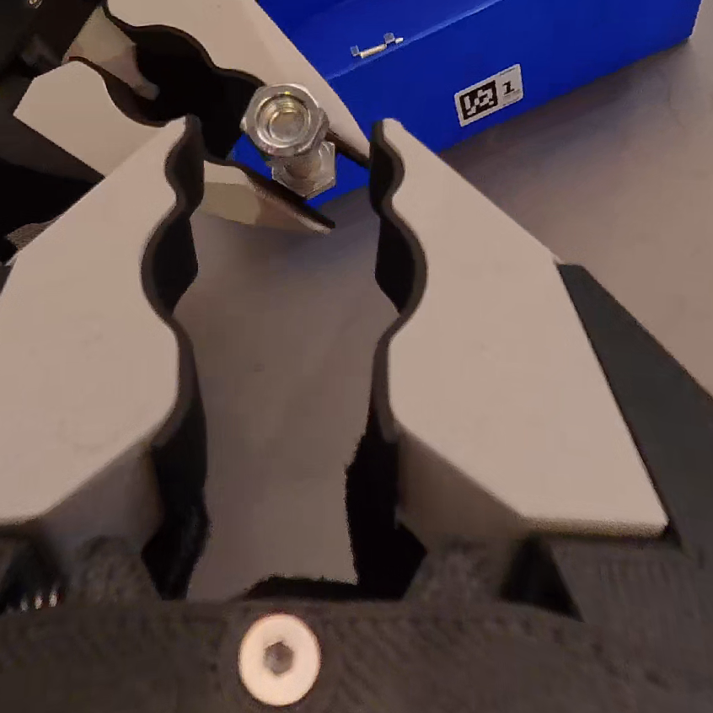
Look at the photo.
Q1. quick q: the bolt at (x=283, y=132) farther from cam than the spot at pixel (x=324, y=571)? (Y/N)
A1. N.

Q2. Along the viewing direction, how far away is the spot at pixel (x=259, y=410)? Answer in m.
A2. Roughly 0.373 m.

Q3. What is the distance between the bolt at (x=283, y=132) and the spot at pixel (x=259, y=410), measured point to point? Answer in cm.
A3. Roughly 24.8 cm.

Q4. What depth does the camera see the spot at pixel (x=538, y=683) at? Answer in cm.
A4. Roughly 5.7 cm.

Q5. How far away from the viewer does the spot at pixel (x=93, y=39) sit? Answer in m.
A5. Roughly 0.200 m.

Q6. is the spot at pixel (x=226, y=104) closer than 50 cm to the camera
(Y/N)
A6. Y.

